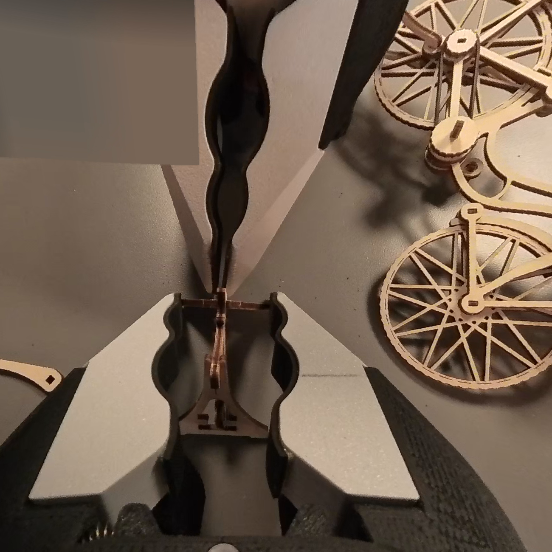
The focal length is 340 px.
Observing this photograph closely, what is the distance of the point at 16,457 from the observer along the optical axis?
5.8cm

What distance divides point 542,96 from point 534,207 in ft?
0.15

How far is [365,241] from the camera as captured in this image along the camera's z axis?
6.86 inches

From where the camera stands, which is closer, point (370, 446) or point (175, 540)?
point (175, 540)

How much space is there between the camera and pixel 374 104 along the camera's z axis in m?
0.21

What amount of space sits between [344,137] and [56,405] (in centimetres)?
18.6

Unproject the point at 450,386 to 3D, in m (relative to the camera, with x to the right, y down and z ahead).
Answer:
(0.068, 0.046, 0.143)

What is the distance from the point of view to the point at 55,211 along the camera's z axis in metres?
0.17

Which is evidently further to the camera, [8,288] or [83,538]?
[8,288]

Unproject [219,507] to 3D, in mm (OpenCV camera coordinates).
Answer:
(-22, 90, 118)

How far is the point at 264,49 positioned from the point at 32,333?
14.7 cm

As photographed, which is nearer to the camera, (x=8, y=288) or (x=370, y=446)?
(x=370, y=446)

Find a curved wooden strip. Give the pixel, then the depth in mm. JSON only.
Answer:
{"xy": [5, 366], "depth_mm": 132}

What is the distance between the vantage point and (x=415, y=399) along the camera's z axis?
142mm

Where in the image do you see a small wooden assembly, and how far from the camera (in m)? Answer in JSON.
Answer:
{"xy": [218, 388], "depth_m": 0.116}

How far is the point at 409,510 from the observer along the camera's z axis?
59mm

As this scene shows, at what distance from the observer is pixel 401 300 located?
0.508 ft

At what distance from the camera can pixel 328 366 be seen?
0.310ft

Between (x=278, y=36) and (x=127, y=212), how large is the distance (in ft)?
0.34
